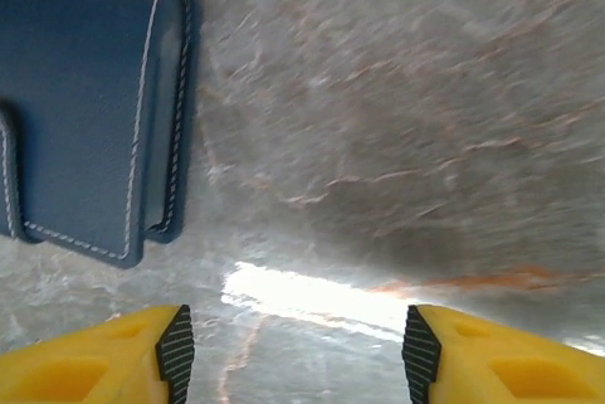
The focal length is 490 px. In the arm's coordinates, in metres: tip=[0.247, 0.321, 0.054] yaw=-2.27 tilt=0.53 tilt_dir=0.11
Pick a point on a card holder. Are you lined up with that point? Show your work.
Card holder: at (43, 83)
Going straight down, the gripper lands at: (353, 265)
Offset right in the picture ≈ -0.082 m
Offset up in the picture ≈ 0.048 m
Picture right, in the arm's axes = (cos(yaw), sin(yaw)) = (cos(-2.27), sin(-2.27)) = (-0.644, -0.765)
Picture up, in the arm's axes = (-sin(yaw), cos(yaw)) = (0.765, -0.644)
Move = offset right × picture right + offset up × picture up = -0.082 × (-0.644, -0.765) + 0.048 × (0.765, -0.644) = (0.090, 0.032) m
Goal = tip + move = (0.247, 0.321) + (0.090, 0.032) = (0.337, 0.353) m
Length of the move = √(0.090² + 0.032²) = 0.096 m
Lined up (within 0.02 m)? 0.096 ≥ 0.02, so no
